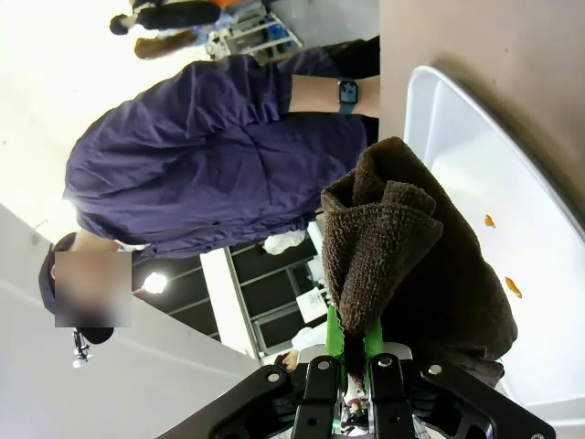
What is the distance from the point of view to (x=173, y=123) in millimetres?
541

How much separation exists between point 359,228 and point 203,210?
0.560m

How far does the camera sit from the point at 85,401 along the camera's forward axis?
1701 millimetres

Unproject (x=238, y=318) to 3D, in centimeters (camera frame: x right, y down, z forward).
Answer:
(-97.4, 173.8, 631.1)

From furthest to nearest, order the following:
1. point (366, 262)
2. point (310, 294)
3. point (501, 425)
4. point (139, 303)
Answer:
point (310, 294), point (139, 303), point (366, 262), point (501, 425)

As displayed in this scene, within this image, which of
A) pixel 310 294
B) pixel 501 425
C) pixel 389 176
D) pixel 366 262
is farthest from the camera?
pixel 310 294

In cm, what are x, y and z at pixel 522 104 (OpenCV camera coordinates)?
(17.2, -9.1, 19.0)

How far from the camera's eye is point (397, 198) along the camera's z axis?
120 millimetres

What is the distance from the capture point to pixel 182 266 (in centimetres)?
653.3

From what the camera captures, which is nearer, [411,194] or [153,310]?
[411,194]

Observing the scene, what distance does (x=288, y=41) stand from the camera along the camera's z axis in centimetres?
255.7

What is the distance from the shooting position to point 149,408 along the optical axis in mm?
2343

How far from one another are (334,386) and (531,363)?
328 millimetres

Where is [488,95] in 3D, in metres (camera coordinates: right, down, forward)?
(0.164, -0.110, 0.223)

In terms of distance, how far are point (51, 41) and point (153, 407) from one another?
3.621m

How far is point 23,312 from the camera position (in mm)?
1533

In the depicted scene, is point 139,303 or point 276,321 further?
point 276,321

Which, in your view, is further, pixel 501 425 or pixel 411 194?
pixel 411 194

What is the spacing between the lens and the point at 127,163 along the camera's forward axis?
566 mm

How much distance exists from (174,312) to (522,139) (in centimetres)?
674.0

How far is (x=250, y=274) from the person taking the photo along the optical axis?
6876 mm

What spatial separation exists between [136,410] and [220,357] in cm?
246.3

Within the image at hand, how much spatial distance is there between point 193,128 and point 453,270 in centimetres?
52.1
